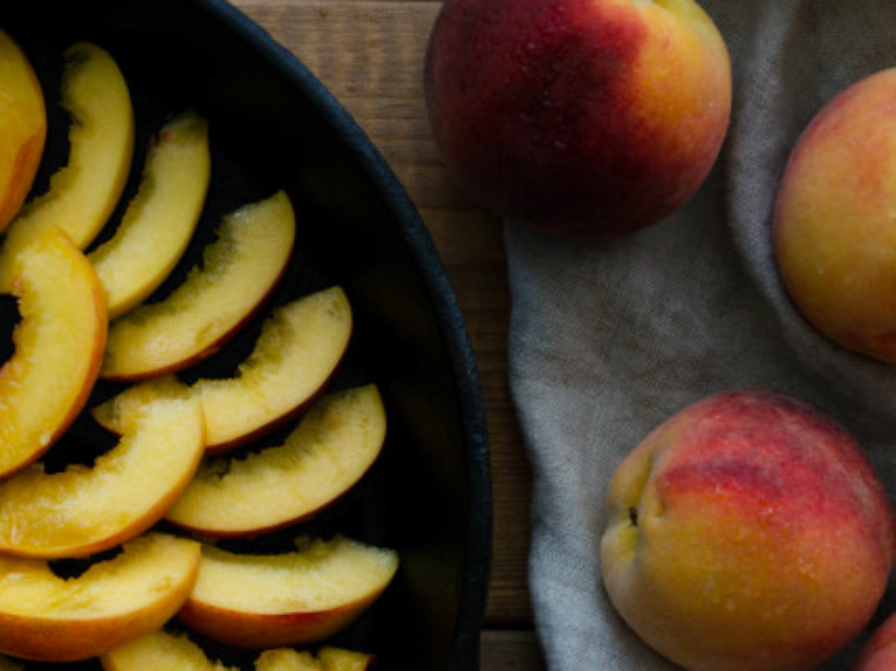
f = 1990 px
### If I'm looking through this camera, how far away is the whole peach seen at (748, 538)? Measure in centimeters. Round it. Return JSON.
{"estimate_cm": 46}

